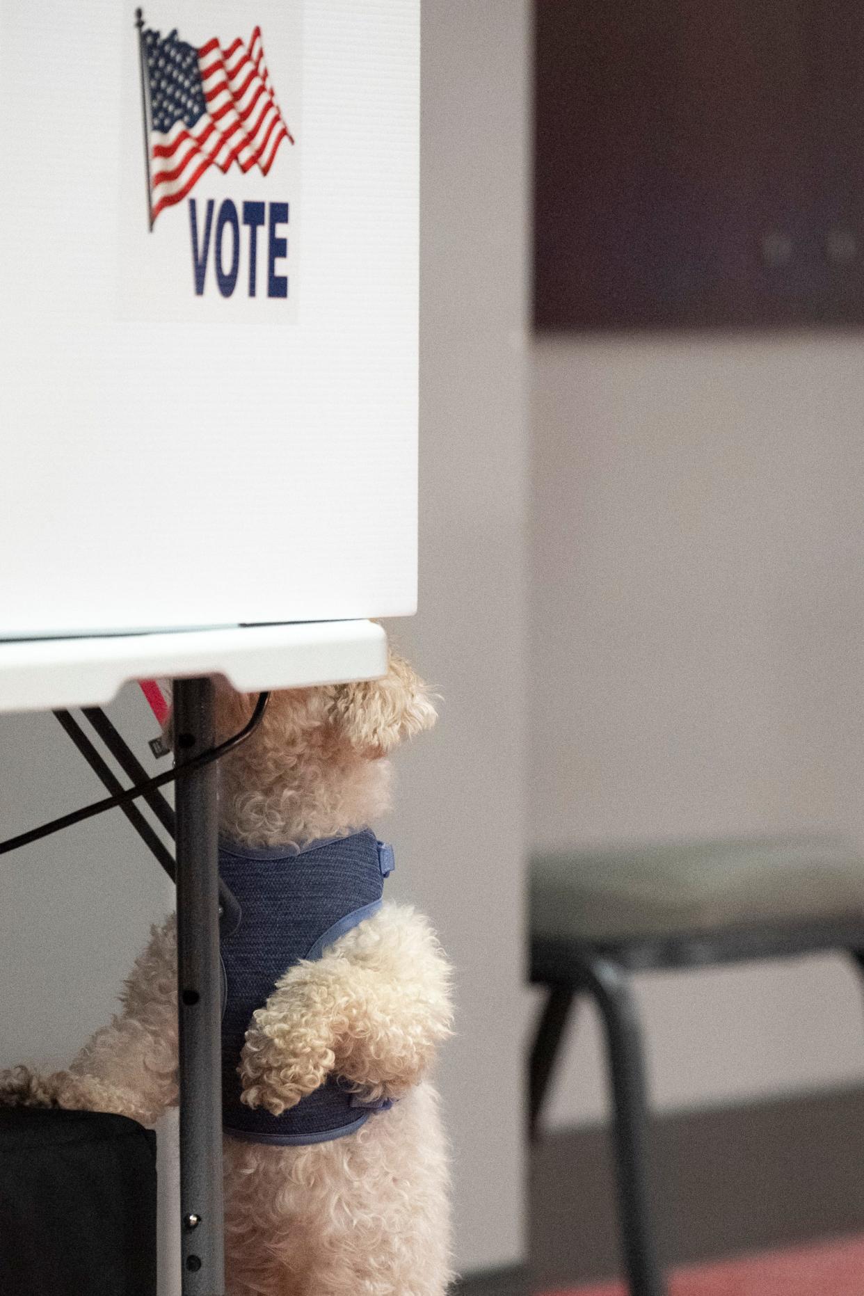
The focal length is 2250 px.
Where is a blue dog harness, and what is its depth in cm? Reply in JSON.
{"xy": [279, 940], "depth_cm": 150.8}
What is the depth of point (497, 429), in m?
2.186
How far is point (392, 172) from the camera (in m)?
1.360
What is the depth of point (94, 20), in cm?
127.4
